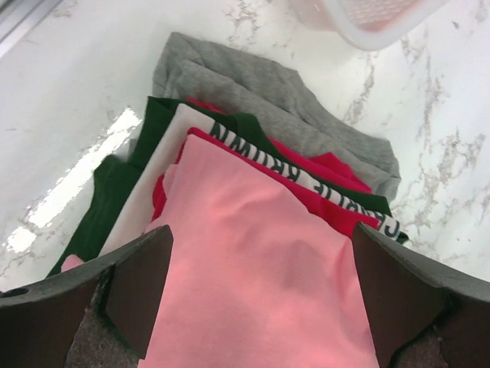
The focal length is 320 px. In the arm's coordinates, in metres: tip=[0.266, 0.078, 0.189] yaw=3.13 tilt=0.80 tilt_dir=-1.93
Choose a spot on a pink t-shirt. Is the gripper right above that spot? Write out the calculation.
Pink t-shirt: at (262, 307)
Where the gripper would land: (226, 205)
Error right in the image ≈ 0.023 m
Error up in the image ≈ -0.077 m
Image right, in the arm's axes = (cos(yaw), sin(yaw)) = (cos(3.13), sin(3.13)) = (-1.000, 0.012)
Image up, in the arm's axes = (-sin(yaw), cos(yaw)) = (-0.012, -1.000)
Move = error right × image right + error up × image up = 0.023 × (-1.000, 0.012) + (-0.077) × (-0.012, -1.000) = (-0.022, 0.077) m
New position = tip + move = (0.266, 0.078) + (-0.022, 0.077) = (0.244, 0.155) m
Length of the move = √((-0.022)² + 0.077²) = 0.080 m
Lined up (within 0.02 m)? 0.080 ≥ 0.02, so no
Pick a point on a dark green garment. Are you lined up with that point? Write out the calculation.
Dark green garment: at (116, 177)
Where the gripper would land: (226, 205)
Error right in the image ≈ -0.076 m
Error up in the image ≈ 0.015 m
Image right, in the arm's axes = (cos(yaw), sin(yaw)) = (cos(3.13), sin(3.13)) = (-1.000, 0.012)
Image up, in the arm's axes = (-sin(yaw), cos(yaw)) = (-0.012, -1.000)
Move = error right × image right + error up × image up = -0.076 × (-1.000, 0.012) + 0.015 × (-0.012, -1.000) = (0.076, -0.016) m
New position = tip + move = (0.266, 0.078) + (0.076, -0.016) = (0.342, 0.062) m
Length of the move = √(0.076² + (-0.016)²) = 0.078 m
Lined up (within 0.02 m)? 0.078 ≥ 0.02, so no
